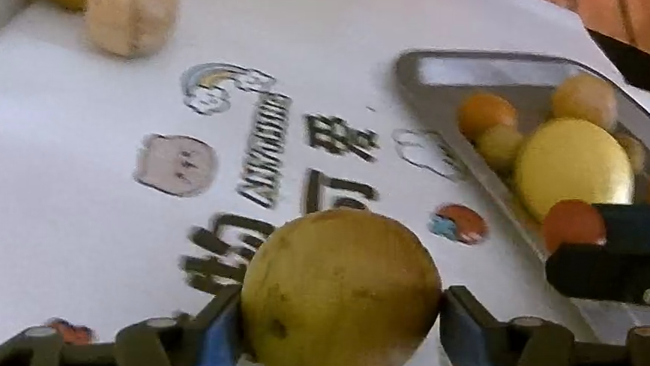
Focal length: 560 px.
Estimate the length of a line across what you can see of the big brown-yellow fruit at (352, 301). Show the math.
Physical size: about 5.0 cm
Edges: (244, 283), (437, 316)
Size in the image = sqrt((437 - 244)^2 + (316 - 283)^2) = 196 px
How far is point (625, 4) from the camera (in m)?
0.877
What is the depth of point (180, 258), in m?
0.187
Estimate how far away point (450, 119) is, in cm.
29.5
